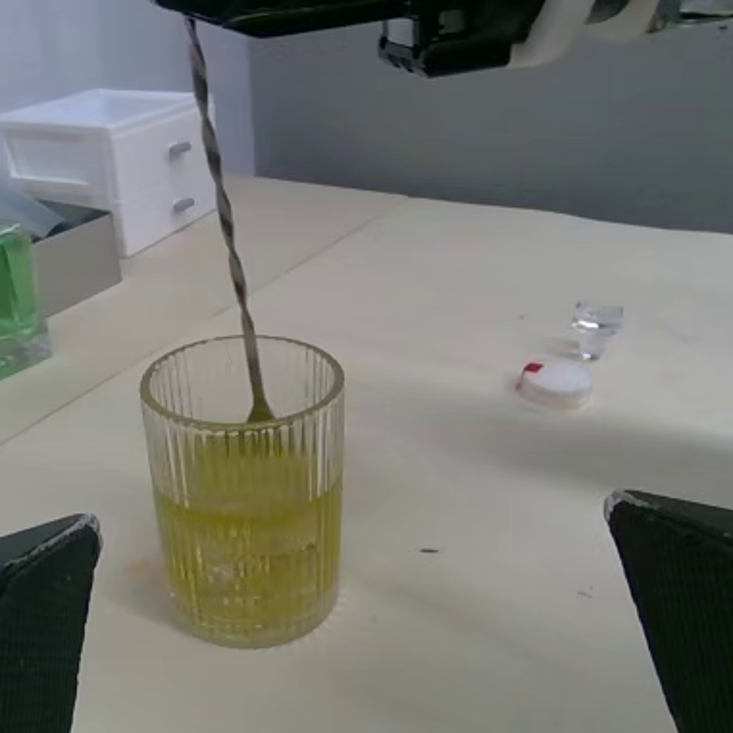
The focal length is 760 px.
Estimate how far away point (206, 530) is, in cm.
25.6
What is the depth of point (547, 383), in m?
0.417
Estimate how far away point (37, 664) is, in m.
0.078
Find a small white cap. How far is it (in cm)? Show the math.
Pixel: (560, 383)
Edge pixels: (518, 383), (591, 383)
Span in pixels = 591 - 518 = 73 px
True span: about 3.9 cm
Distance = focal length * true span / span in pixels = 760 * 3.9 / 73 = 40.6 cm
